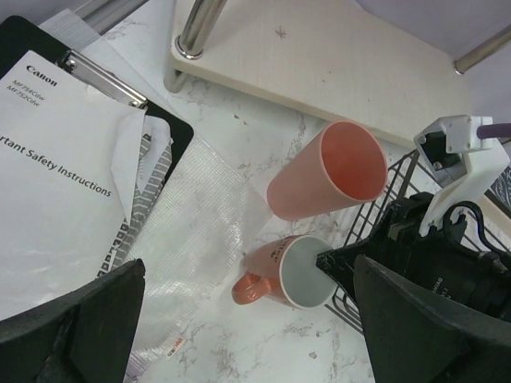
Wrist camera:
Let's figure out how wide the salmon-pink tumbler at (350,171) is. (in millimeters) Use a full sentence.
The physical width of the salmon-pink tumbler at (350,171) comes out to 76 mm.

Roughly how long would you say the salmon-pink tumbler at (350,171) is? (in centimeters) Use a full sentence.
At full length, the salmon-pink tumbler at (350,171) measures close to 13.2 cm.

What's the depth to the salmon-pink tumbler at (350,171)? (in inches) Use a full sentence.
The salmon-pink tumbler at (350,171) appears at a camera distance of 16.2 in.

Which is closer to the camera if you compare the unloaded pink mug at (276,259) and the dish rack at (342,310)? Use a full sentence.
Of the unloaded pink mug at (276,259) and the dish rack at (342,310), the lower depth value goes to the unloaded pink mug.

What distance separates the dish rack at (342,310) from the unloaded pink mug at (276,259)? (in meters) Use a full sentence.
The real-world distance between the dish rack at (342,310) and the unloaded pink mug at (276,259) is approximately 0.189 m.

